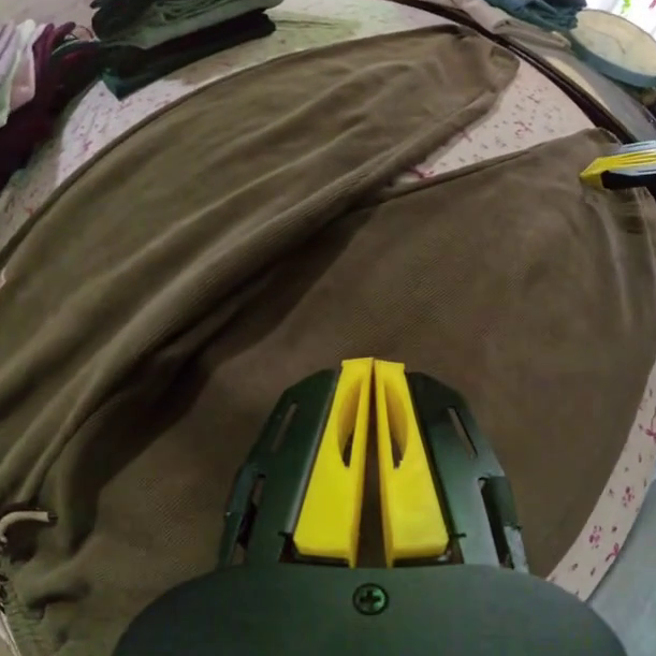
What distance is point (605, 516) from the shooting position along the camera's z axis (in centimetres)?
14.0

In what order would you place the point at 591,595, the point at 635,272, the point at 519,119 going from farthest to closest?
the point at 519,119
the point at 635,272
the point at 591,595

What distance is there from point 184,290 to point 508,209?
0.253 metres

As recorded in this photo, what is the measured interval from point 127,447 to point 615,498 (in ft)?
1.179

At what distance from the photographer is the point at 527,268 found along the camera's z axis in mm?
202

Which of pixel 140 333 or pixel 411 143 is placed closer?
pixel 140 333

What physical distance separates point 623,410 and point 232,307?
0.308 metres

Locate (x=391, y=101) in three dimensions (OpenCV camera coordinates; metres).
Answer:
(0.058, -0.245, 0.272)

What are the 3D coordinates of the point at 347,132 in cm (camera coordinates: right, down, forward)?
(1.2, -17.9, 24.8)

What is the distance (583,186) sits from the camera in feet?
0.799

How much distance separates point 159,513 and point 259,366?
0.107 meters

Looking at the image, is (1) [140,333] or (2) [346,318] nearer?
(1) [140,333]

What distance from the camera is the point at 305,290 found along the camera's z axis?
0.606 ft

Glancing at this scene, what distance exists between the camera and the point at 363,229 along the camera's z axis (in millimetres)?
205

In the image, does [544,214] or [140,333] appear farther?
[544,214]

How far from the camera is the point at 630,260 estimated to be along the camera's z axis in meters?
0.213

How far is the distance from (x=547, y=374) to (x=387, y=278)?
132 millimetres

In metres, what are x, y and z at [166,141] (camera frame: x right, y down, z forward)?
(-0.163, -0.186, 0.251)

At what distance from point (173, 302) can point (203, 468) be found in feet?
0.297

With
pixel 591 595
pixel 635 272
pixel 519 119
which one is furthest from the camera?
pixel 519 119

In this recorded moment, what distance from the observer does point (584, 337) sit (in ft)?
0.604

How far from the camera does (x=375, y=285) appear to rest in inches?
7.52

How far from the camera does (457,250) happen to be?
0.205 meters
